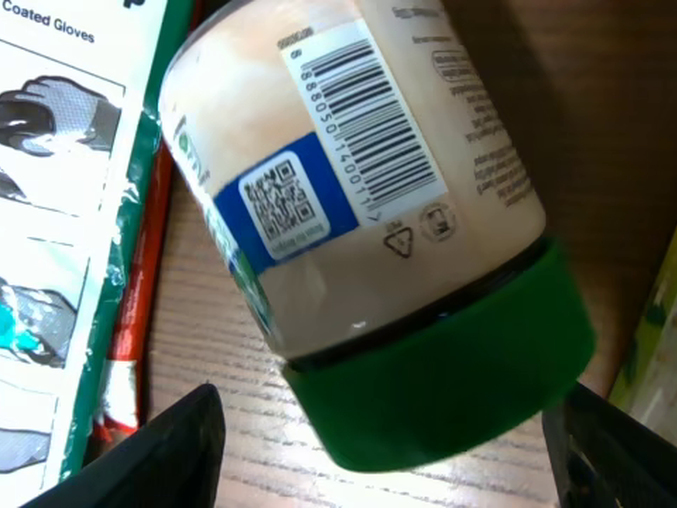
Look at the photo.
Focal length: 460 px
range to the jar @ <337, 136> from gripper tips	0.058 metres
